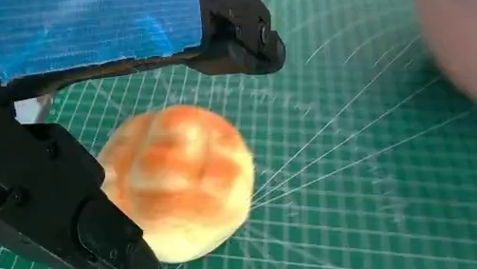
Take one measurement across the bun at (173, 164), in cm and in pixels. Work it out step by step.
True span ≈ 7.4 cm
Opposite edges: (134, 116), (231, 235)
Span in pixels = sqrt((231 - 134)^2 + (235 - 116)^2) = 154 px
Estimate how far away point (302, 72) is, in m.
0.25
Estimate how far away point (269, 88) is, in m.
0.24
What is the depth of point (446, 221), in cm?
18.3
